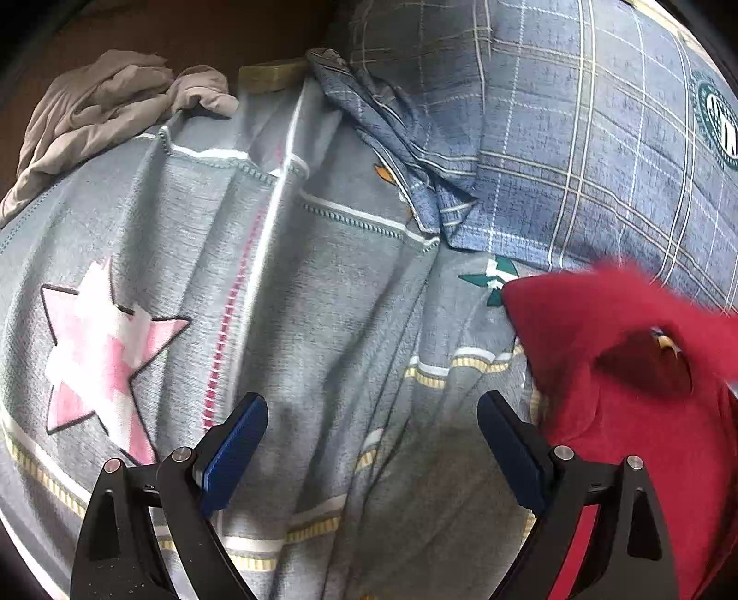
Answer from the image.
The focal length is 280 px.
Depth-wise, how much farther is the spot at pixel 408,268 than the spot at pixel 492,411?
0.135 m
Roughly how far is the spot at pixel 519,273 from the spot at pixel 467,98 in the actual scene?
0.188 m
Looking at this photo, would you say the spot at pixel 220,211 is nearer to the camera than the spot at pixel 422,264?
yes
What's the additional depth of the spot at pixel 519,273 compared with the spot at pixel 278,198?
0.130 m
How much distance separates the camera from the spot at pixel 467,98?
0.210 m
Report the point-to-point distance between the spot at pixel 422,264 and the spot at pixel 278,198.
0.146 m
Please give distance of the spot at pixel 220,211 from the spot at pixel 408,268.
0.153 m
